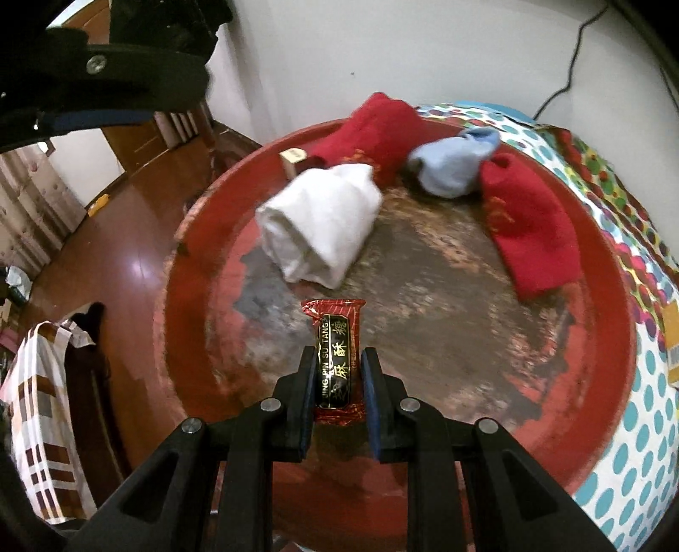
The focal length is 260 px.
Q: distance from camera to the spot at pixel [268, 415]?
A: Maybe 7 cm.
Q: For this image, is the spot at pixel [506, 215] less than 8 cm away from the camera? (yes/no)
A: No.
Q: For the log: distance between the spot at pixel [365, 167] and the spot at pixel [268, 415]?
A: I get 15 cm.
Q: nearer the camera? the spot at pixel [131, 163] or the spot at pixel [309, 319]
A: It's the spot at pixel [309, 319].
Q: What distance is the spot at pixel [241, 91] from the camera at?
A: The depth is 103 cm.
